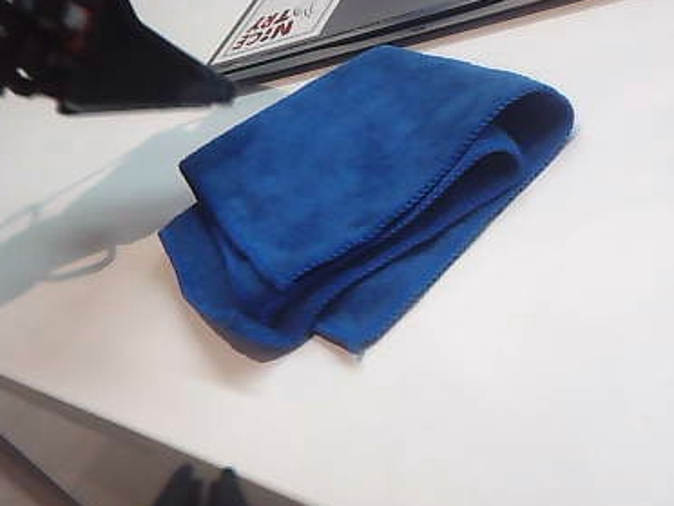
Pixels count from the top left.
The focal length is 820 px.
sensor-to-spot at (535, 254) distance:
0.298 meters.
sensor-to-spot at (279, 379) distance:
0.314 meters.
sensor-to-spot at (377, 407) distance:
0.282 meters.
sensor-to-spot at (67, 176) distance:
0.568 meters.
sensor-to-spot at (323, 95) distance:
0.429 meters.
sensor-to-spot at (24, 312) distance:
0.453 meters.
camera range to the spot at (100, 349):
0.388 meters.
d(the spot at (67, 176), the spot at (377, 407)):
0.365 meters.
